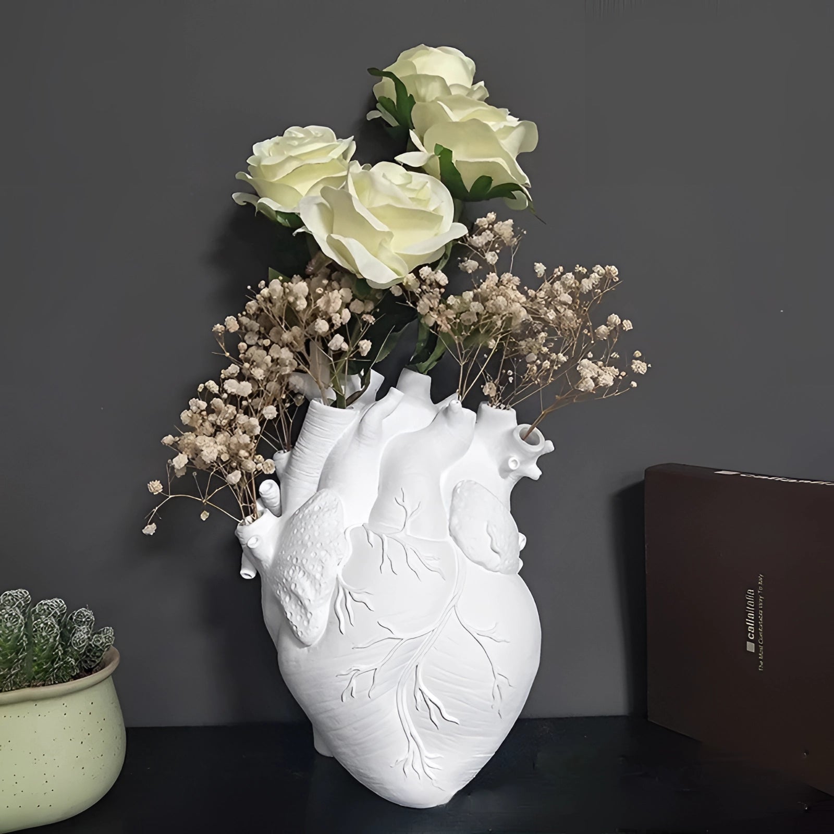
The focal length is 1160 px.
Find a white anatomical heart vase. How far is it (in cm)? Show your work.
Position in the image: (400, 584)
Endpoints: (380, 377), (414, 804)
Size in the image = √((414 - 380)² + (804 - 377)²) = 428 px
Physical size ≈ 21.8 cm
Depth = focal length × physical size / size in the image = 1160 × 21.8 / 428 = 59.1 cm
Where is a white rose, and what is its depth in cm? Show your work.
Position in the image: (382, 222)
Endpoints: (304, 222), (462, 223)
Size in the image = √((462 - 304)² + (223 - 222)²) = 158 px
Physical size ≈ 7.9 cm
Depth = focal length × physical size / size in the image = 1160 × 7.9 / 158 = 58.0 cm
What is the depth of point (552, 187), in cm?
69.3
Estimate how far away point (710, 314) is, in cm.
70.3
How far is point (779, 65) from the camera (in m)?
0.696
